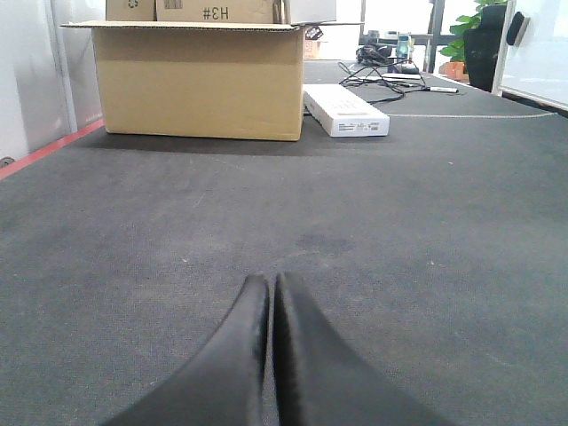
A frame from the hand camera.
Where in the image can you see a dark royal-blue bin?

This photo doesn't show any dark royal-blue bin.

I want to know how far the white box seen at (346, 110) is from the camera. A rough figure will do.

The white box seen at (346, 110) sits about 110 centimeters away.

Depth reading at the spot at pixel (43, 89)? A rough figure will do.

The spot at pixel (43, 89) sits about 101 centimeters away.

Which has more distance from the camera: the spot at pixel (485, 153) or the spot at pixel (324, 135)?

That's the spot at pixel (324, 135).

